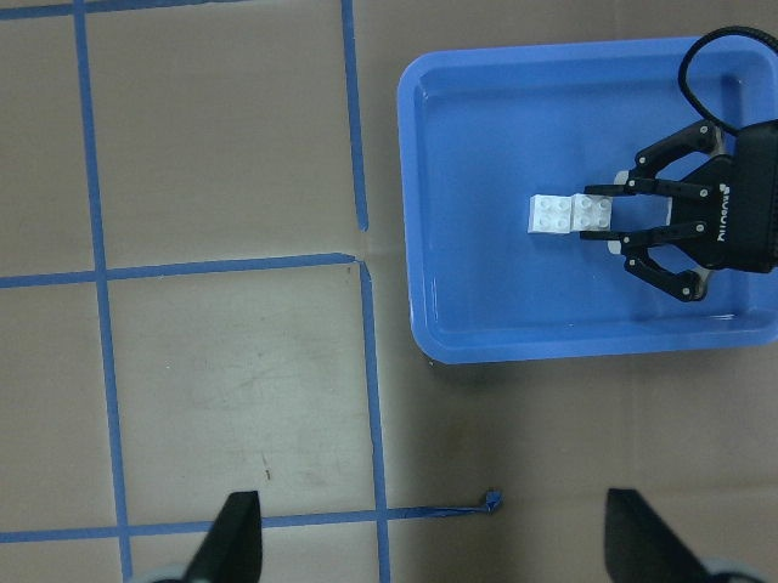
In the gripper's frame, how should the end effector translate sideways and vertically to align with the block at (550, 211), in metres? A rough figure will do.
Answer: Right: 0.12 metres, up: 0.09 metres
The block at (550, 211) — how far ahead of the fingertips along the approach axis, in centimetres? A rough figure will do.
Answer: 34 centimetres
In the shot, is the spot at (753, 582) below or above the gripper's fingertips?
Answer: Below
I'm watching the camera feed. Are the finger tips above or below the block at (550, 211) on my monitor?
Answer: Below
